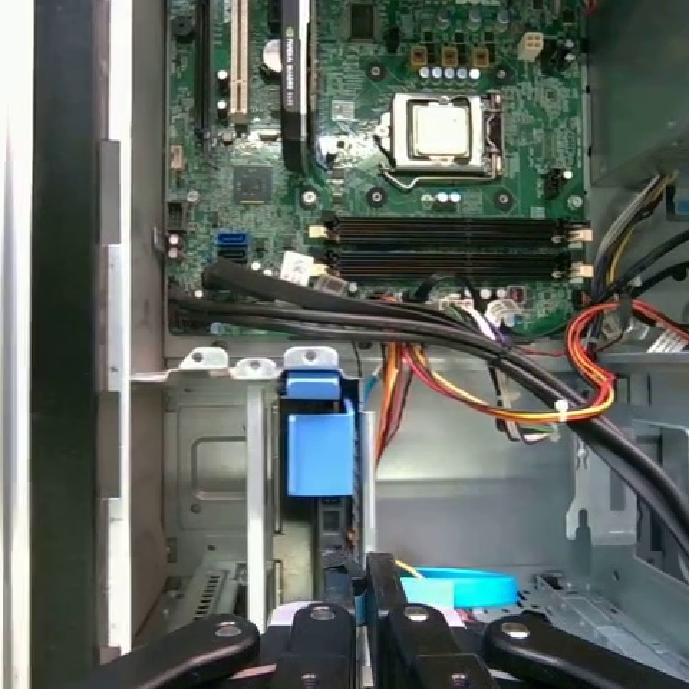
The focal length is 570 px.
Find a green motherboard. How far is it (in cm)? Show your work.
Pixel: (240, 207)
Edge pixels: (168, 167), (582, 167)
Size in pixels = 582 − 168 = 414 px
Real size ≈ 24.2 cm
Depth = focal length × real size / size in pixels = 570 × 24.2 / 414 = 33.3 cm
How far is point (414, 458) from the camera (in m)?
0.34
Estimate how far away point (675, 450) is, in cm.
32.1
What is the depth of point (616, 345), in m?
0.33
